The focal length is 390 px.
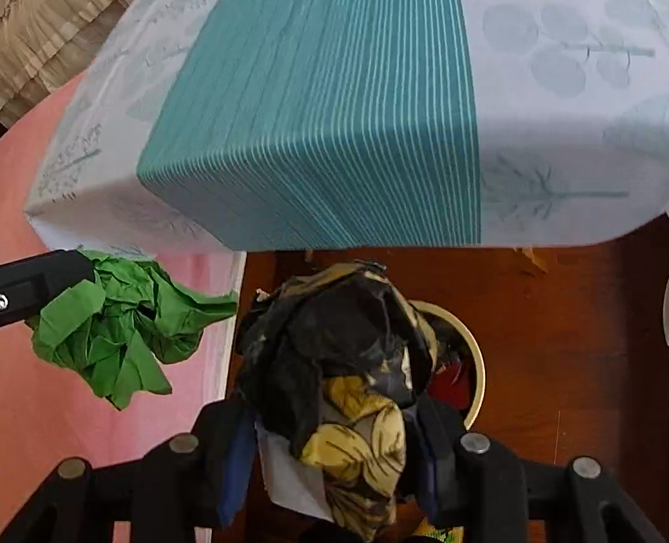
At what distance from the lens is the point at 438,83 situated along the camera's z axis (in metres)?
0.178

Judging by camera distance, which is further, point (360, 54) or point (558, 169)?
point (360, 54)

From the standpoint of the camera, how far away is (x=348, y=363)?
0.252ft

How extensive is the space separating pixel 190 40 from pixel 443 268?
665 millimetres

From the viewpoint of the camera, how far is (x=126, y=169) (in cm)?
26.0

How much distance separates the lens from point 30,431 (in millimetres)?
438

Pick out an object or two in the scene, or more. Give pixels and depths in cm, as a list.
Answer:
- green wad [124,327]: 13.5 cm

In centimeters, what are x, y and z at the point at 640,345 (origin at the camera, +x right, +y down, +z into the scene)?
(63.0, 15.3, 59.9)

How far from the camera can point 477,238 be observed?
0.894 feet

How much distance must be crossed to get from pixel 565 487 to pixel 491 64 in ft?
0.627

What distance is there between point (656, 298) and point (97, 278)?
91.3 cm

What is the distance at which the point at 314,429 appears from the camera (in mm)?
72

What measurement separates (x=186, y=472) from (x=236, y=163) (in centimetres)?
18.8

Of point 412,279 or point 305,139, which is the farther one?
point 412,279

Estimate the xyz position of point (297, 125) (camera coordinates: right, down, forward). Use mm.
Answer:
(-20, -81, 203)

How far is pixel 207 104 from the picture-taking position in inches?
9.62

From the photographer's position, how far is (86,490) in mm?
54

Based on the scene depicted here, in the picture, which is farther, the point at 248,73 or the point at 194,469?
the point at 248,73
